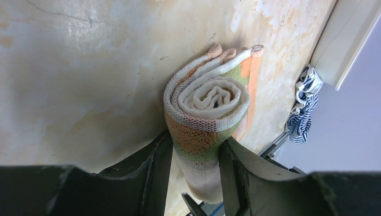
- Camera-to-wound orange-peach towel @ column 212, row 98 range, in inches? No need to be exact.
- 5 inches
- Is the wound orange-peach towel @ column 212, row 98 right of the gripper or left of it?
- right
